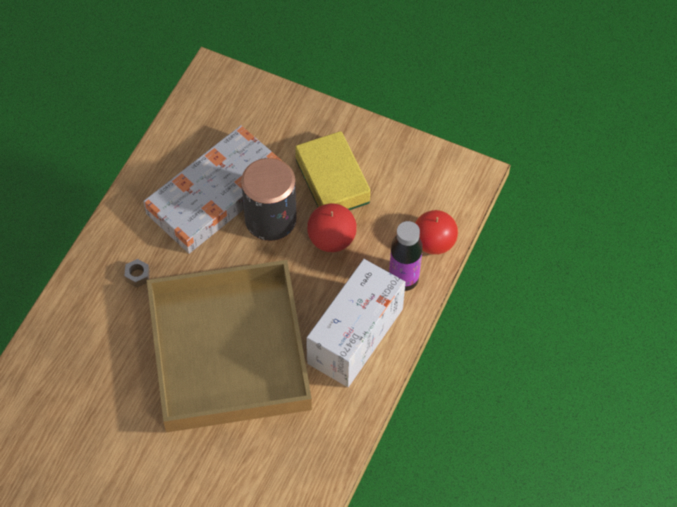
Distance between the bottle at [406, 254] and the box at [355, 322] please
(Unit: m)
Around 0.12m, point to point.
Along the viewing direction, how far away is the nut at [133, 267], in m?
It's 1.98m away.
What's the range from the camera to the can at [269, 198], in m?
Approximately 1.92m.
